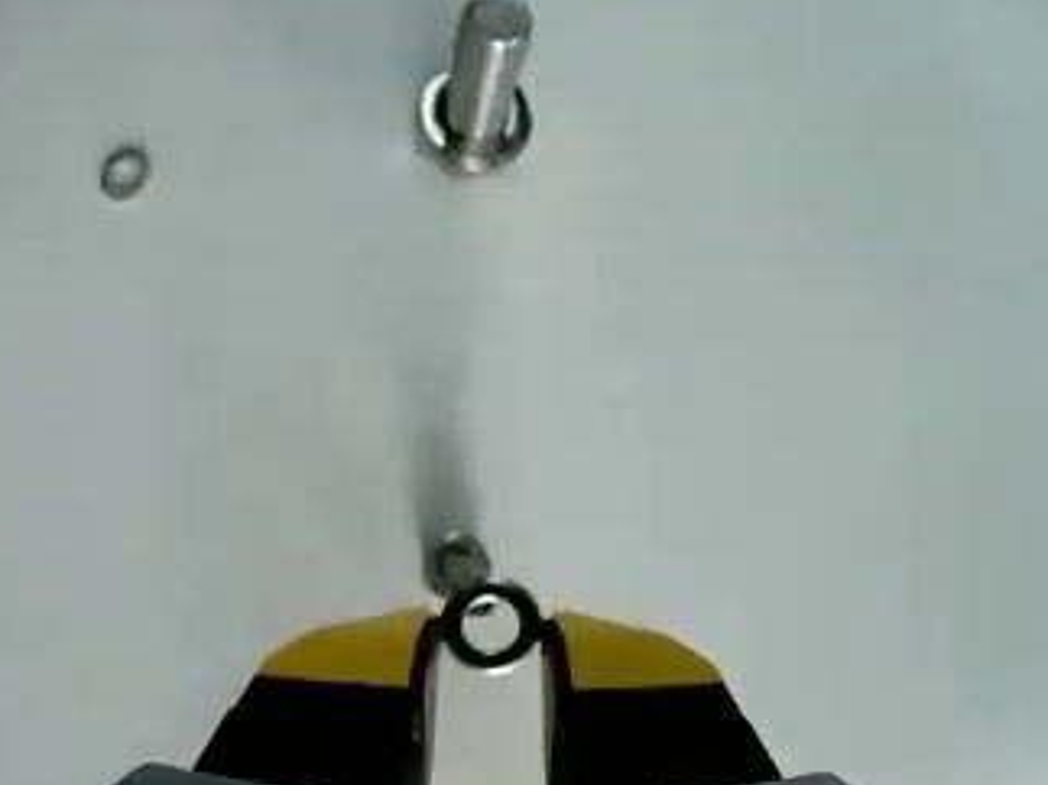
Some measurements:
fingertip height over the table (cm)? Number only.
7.1
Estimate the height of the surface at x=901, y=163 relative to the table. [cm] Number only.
0.0
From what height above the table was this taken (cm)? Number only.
20.7
